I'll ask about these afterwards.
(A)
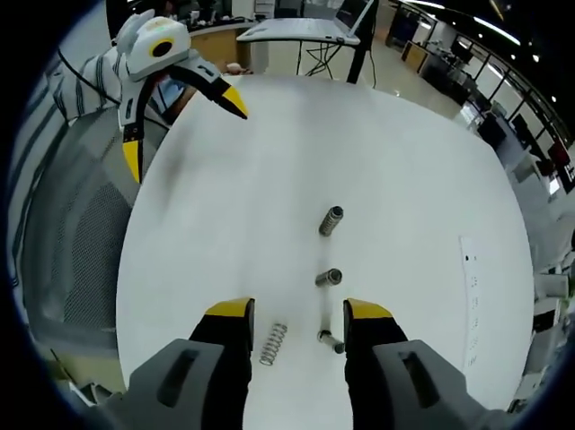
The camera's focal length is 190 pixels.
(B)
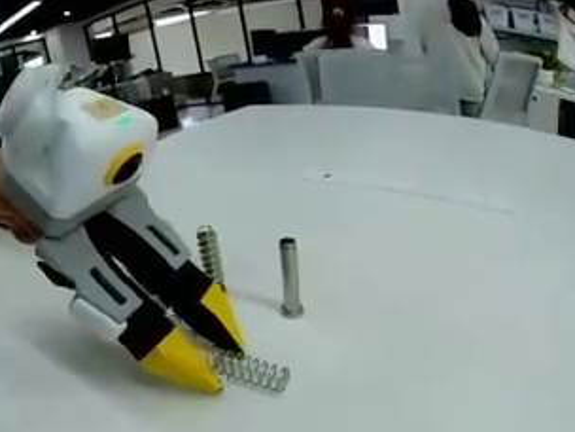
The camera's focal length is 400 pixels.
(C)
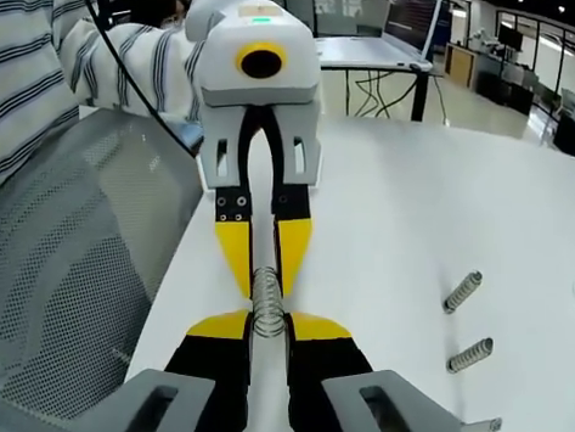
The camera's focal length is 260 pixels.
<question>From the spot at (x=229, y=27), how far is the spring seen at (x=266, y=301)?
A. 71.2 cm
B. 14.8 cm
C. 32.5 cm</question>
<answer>B</answer>
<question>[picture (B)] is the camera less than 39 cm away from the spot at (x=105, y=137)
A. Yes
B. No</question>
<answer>A</answer>
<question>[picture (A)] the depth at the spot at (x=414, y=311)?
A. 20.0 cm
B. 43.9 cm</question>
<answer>A</answer>
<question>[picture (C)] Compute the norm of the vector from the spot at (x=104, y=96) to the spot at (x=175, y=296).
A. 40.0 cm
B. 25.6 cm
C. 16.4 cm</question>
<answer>B</answer>
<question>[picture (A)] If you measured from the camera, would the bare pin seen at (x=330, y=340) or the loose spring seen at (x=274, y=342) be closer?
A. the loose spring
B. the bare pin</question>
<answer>B</answer>
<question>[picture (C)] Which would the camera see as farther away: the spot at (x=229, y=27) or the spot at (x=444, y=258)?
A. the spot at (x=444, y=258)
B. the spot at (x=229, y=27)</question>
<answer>A</answer>
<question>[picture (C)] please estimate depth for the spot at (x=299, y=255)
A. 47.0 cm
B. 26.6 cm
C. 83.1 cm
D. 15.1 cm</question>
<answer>D</answer>
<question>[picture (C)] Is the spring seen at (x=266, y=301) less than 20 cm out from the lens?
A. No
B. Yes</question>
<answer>B</answer>
